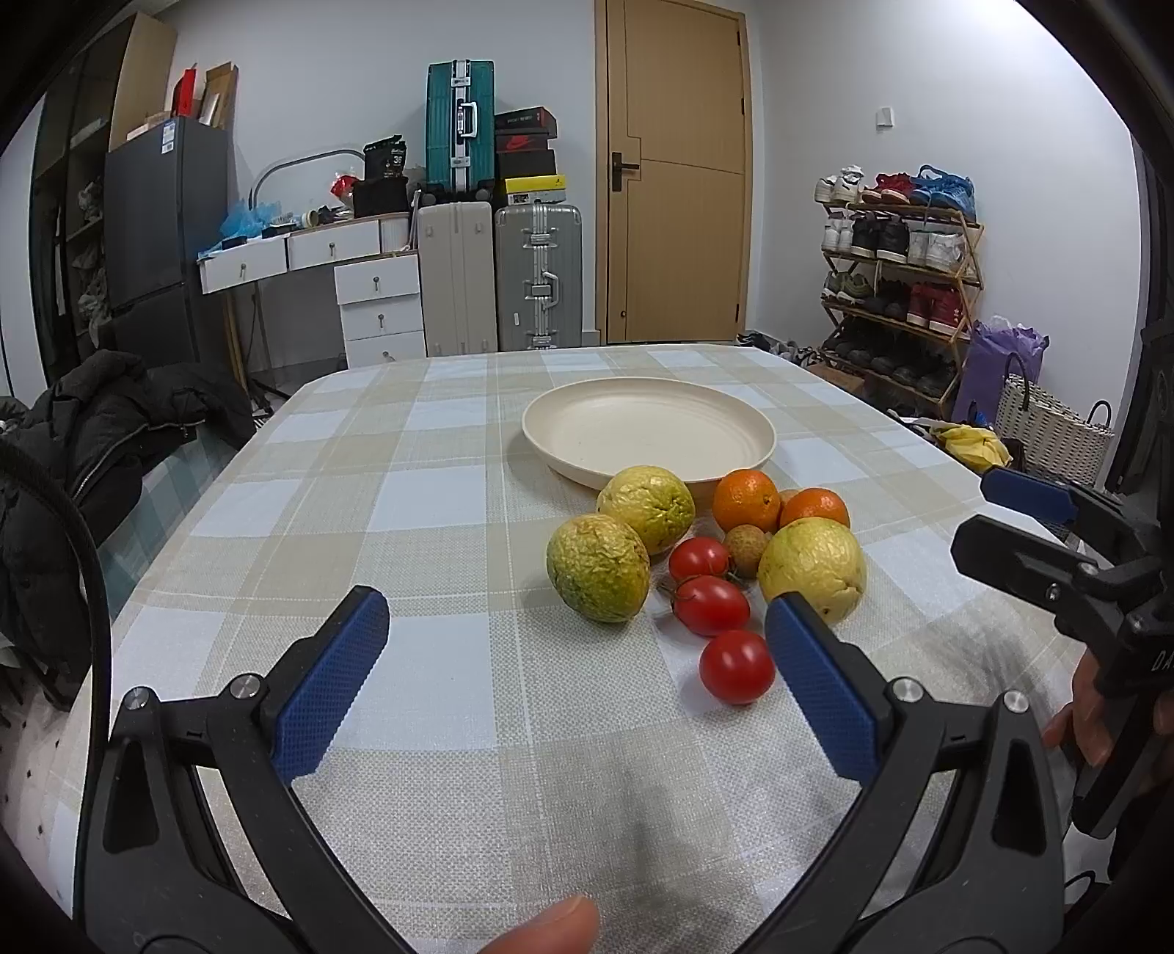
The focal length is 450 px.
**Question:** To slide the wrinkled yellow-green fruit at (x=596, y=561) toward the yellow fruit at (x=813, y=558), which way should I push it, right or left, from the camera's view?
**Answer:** right

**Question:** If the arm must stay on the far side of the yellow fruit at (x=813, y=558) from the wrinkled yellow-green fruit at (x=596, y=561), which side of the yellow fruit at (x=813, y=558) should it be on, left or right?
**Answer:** right

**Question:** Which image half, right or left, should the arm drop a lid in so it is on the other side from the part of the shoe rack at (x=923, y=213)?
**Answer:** left

